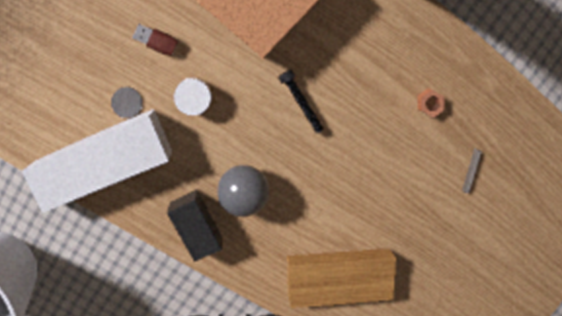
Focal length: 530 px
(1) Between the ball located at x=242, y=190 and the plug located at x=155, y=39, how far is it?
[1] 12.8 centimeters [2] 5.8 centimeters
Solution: [1]
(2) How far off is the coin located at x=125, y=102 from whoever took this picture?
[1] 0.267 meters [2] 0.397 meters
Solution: [2]
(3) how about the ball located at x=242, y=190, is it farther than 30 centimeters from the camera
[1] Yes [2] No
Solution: [1]
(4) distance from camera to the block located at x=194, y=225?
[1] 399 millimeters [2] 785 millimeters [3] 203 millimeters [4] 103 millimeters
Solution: [1]
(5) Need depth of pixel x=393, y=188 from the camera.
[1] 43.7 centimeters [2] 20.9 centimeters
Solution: [1]
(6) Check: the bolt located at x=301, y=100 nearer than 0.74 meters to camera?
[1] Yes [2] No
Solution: [1]
